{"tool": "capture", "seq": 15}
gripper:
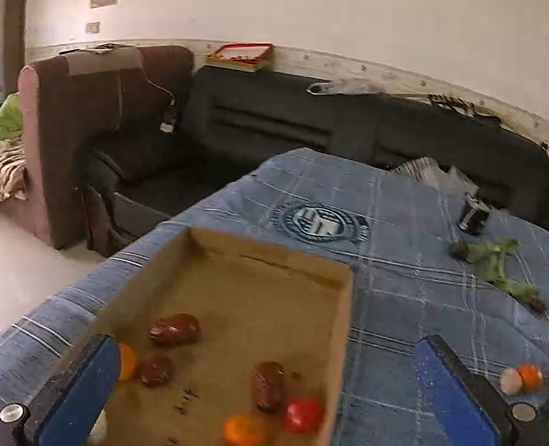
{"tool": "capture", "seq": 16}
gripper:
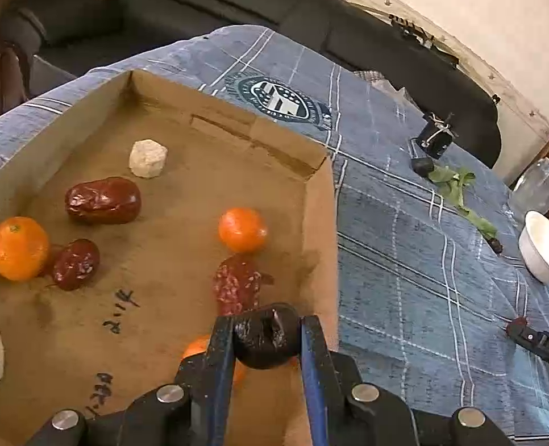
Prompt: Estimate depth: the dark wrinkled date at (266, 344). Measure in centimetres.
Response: It's 10.9 centimeters away.

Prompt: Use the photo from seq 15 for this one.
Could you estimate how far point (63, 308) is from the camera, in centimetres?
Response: Maybe 29.8 centimeters.

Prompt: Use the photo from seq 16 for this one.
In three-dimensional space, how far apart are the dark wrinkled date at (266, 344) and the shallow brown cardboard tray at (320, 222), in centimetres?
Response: About 16.6 centimeters.

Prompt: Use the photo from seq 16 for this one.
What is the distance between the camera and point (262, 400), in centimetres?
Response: It's 17.0 centimeters away.

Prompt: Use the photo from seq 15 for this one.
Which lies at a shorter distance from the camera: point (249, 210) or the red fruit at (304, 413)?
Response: The red fruit at (304, 413) is closer.

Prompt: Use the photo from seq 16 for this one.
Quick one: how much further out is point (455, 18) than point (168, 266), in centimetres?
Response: The gap is 101.3 centimeters.

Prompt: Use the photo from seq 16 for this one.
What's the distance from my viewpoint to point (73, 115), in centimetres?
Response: That's 21.1 centimeters.

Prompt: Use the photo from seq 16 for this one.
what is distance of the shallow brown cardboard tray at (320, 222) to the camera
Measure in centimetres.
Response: Around 26.5 centimeters.

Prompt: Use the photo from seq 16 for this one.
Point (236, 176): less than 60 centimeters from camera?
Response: yes

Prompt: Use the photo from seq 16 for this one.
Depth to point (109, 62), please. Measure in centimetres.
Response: Looks like 100.7 centimeters.

